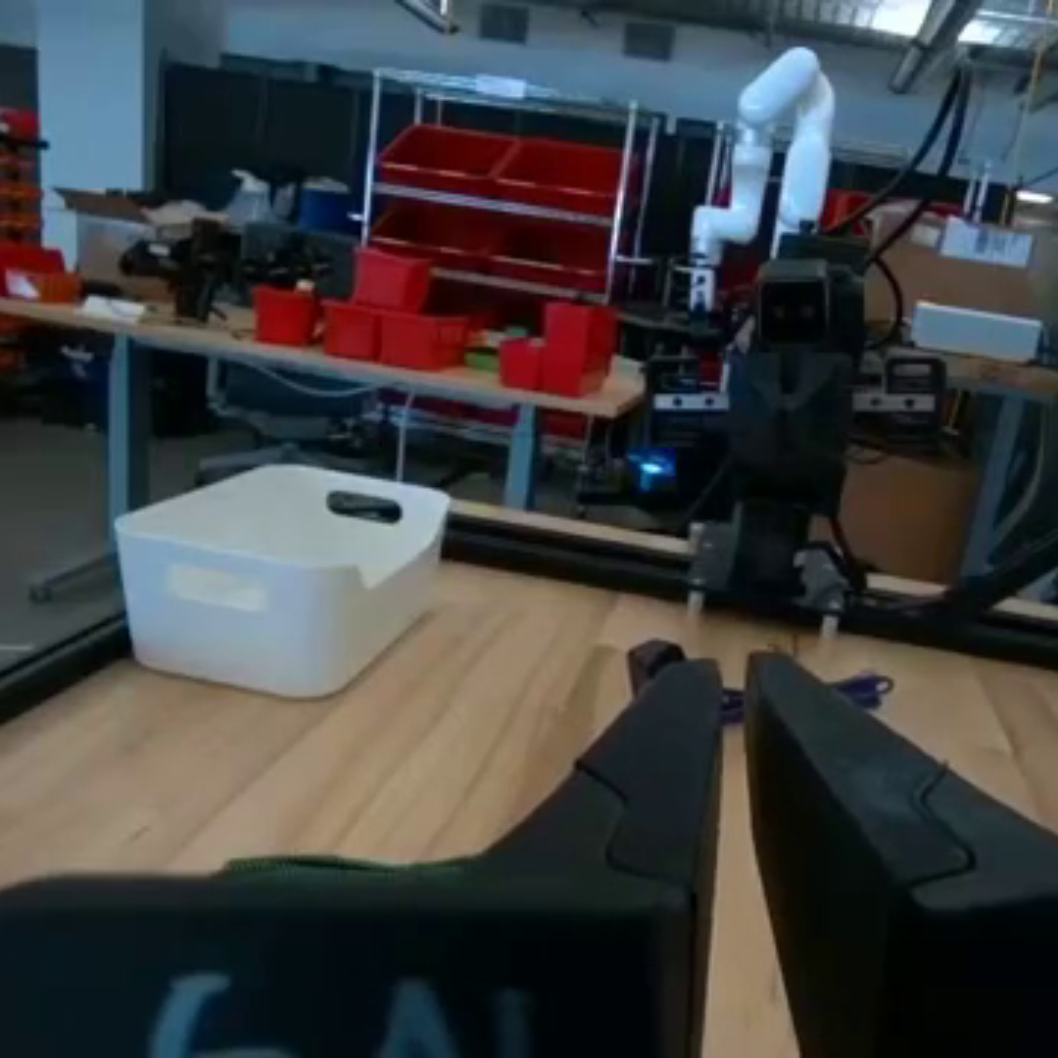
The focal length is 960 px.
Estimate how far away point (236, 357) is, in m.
2.357
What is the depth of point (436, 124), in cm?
419.8
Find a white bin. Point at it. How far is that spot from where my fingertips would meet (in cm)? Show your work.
Where the fingertips would meet: pixel (746, 704), depth ≈ 11.0 cm
White bin: pixel (277, 589), depth ≈ 51.1 cm
Forward = object depth - fingertip depth = 51.1 - 11.0 = 40.1 cm
Right of the fingertips ≈ -21.5 cm
Down from the fingertips ≈ 0.8 cm
Distance = √(forward² + right² + down²) = √(40.1² + (-21.5)² + 0.8²) = 45.5 cm
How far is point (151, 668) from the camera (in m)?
0.537
